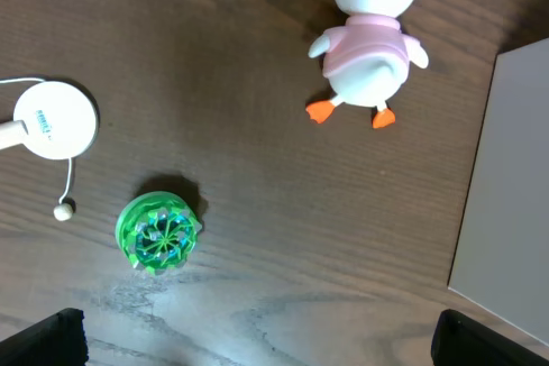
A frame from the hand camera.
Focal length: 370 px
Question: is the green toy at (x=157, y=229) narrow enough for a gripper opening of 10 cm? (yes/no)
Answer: Yes.

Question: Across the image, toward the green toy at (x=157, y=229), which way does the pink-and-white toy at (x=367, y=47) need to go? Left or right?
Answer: Left.

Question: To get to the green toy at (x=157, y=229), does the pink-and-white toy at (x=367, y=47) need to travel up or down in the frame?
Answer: Down.

